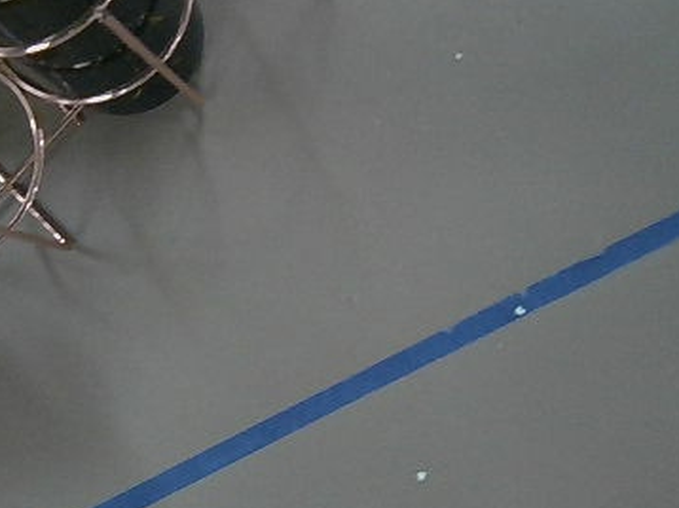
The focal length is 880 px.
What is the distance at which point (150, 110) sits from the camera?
38.3 cm

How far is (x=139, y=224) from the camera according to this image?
0.378m

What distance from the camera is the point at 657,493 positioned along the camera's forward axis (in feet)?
1.118

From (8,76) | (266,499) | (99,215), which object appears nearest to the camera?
(8,76)

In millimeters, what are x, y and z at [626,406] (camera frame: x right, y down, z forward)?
(108, 58, 345)

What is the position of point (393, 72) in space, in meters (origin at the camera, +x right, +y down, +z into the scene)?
(0.022, -0.076, 0.371)

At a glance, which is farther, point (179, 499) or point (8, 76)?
point (179, 499)

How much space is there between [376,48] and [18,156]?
167 mm

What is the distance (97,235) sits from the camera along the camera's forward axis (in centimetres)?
37.9

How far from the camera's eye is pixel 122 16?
297 mm

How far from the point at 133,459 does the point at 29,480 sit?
0.157 ft

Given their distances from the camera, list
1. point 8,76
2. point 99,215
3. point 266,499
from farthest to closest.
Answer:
point 99,215
point 266,499
point 8,76

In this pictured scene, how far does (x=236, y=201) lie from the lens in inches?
14.70

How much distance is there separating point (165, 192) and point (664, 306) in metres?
0.206

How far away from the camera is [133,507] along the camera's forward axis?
364 millimetres

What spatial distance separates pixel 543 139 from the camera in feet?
1.183

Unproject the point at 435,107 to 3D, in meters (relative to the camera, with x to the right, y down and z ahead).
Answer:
(0.039, -0.061, 0.368)

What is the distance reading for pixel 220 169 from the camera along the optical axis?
0.376 metres

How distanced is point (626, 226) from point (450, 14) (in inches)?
4.41

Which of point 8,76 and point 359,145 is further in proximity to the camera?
point 359,145

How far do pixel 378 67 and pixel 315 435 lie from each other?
15.5cm

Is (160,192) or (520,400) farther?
(160,192)

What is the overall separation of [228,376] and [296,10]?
16.0 centimetres
